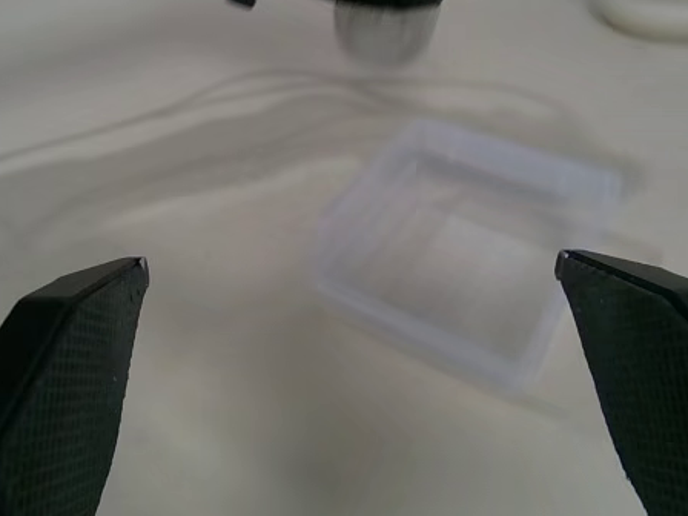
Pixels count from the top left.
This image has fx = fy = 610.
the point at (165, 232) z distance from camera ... 12.2 in
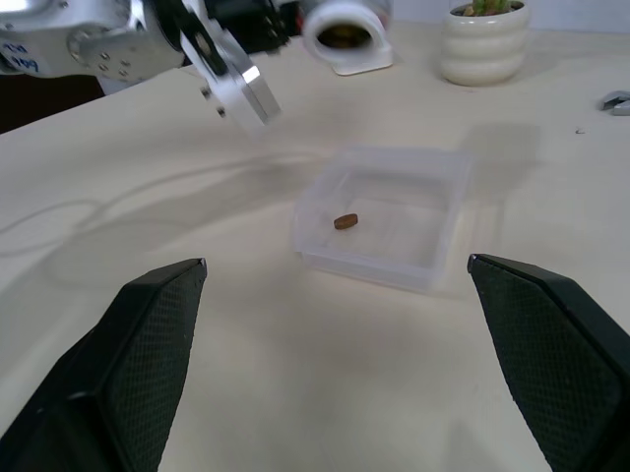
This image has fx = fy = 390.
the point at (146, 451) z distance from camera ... 2.6 in
